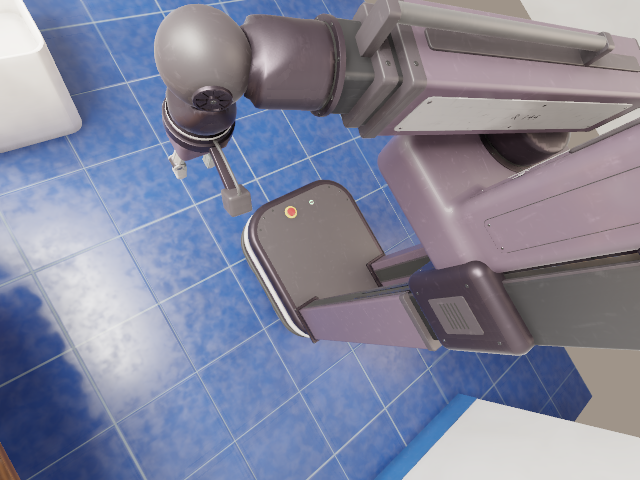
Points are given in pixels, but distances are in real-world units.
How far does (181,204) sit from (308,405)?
0.995 m

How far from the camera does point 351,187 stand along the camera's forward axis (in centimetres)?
177.8

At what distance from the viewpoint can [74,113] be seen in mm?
1277

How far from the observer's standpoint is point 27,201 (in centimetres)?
124.8

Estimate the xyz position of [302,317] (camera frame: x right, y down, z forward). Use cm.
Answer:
(-6.2, 27.6, 122.9)

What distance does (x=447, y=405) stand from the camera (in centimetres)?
168.7

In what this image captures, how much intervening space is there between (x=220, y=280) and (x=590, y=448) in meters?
1.408

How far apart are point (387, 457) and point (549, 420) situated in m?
0.670

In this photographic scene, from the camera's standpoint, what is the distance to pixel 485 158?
533 mm

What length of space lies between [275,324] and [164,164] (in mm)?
823

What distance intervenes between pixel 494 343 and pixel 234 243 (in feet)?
3.871

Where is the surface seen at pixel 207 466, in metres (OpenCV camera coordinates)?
(-0.412, 0.830, 1.266)

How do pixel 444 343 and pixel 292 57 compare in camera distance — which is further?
pixel 444 343

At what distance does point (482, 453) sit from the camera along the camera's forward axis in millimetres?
1310

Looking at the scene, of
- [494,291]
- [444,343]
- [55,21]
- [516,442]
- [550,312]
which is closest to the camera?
[550,312]

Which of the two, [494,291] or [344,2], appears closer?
[494,291]

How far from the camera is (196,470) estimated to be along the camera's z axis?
1251mm

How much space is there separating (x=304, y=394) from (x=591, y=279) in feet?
4.230

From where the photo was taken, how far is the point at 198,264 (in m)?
1.415

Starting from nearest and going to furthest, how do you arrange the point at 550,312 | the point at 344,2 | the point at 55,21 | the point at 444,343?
the point at 550,312, the point at 444,343, the point at 55,21, the point at 344,2

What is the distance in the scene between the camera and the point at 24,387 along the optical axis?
3.702ft

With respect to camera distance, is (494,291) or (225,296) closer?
(494,291)

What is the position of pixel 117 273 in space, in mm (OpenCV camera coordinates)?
(-762, 126, 1301)
